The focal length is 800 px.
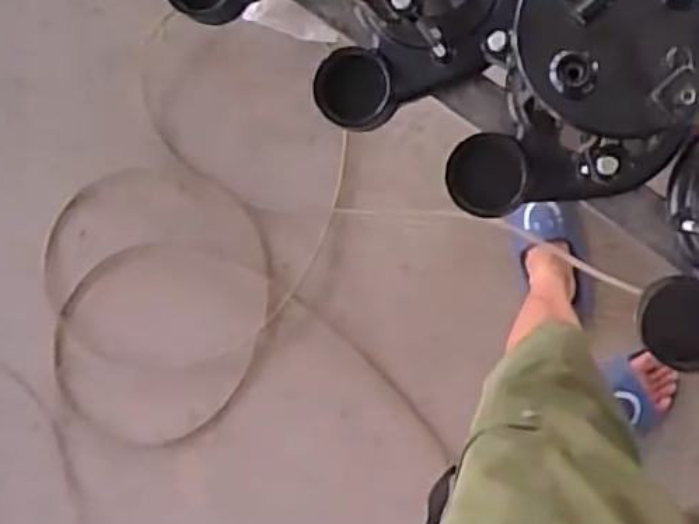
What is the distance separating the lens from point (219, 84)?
52.96 inches

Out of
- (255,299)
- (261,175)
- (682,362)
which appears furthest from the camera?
(255,299)

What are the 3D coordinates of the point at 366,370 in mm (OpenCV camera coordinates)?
(34, 178, 1436)

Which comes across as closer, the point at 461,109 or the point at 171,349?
the point at 461,109

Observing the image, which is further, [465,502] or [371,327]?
[371,327]

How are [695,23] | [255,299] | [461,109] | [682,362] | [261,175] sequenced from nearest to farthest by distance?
[695,23] < [682,362] < [461,109] < [261,175] < [255,299]

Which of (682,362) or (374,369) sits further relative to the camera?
(374,369)

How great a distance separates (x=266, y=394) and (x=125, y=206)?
40.8cm

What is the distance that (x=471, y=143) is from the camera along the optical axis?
19.76 inches

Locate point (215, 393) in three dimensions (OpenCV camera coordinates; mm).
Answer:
(-225, 215, 1488)

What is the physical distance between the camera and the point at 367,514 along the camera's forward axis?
4.674ft

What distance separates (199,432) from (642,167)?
115.3 cm

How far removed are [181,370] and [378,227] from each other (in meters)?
0.435

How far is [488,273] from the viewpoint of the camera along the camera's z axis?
55.13 inches

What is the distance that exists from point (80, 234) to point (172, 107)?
26.8cm

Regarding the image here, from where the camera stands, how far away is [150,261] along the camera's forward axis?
149.5 centimetres

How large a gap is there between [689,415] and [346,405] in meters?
0.566

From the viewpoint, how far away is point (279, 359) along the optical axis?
1.449 metres

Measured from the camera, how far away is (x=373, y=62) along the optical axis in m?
0.513

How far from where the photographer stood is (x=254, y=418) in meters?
1.470

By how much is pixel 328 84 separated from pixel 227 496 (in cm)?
111.0

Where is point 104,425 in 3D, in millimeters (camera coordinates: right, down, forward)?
(-419, 270, 1532)

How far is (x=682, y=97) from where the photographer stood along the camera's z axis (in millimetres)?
284
